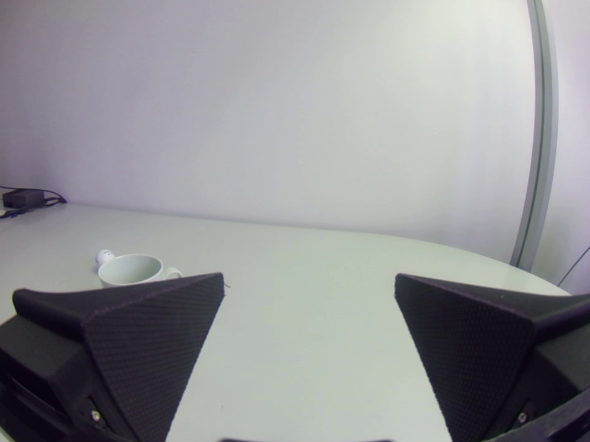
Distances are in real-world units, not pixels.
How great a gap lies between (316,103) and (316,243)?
1.192ft

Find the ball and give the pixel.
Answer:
(105, 255)

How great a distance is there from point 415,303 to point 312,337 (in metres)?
0.29

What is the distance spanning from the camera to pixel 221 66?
690mm

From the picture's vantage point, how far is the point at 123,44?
2.217 feet

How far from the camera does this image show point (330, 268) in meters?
0.56

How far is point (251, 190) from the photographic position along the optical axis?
0.79m

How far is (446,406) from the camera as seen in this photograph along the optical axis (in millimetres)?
65

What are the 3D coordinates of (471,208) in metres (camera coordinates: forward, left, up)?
(0.748, -0.538, 0.033)

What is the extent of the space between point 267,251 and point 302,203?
0.714ft

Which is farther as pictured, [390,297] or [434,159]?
[434,159]

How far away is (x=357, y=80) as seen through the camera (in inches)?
26.62

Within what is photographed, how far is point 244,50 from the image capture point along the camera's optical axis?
0.67 meters

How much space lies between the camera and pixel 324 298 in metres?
0.45

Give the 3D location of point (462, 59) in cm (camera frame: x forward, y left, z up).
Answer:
(62.0, -48.2, 46.9)

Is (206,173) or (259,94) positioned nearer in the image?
(259,94)

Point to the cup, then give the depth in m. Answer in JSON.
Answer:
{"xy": [132, 271], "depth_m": 0.311}

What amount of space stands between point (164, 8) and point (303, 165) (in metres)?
0.69

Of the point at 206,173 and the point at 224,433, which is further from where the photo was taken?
the point at 206,173
